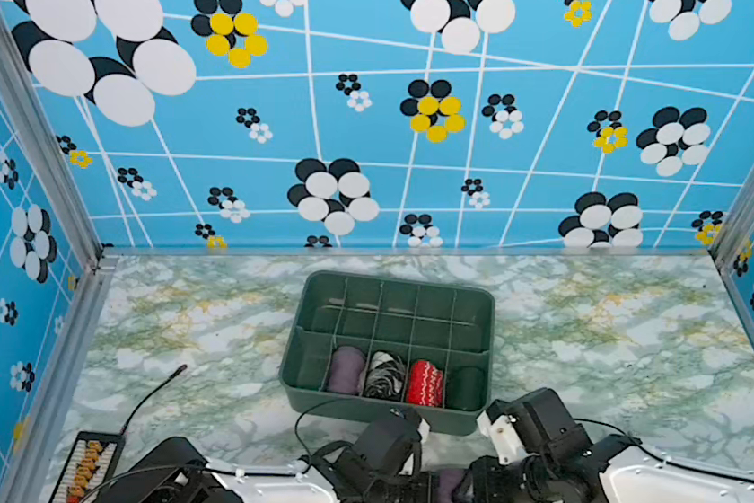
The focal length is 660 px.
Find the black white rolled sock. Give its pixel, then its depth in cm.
(385, 374), 97.8 cm
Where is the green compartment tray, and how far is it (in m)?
(420, 347), 1.008 m
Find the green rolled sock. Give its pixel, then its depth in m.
(464, 378), 0.987 m
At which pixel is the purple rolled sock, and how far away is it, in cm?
(347, 361), 99.8 cm
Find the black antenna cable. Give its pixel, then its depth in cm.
(180, 369), 106.2 cm
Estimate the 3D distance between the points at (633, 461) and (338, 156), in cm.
70.2
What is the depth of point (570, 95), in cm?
102.6
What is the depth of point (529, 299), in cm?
115.7
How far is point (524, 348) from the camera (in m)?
1.090
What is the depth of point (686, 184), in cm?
114.9
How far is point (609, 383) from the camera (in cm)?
104.5
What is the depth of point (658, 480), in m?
0.595
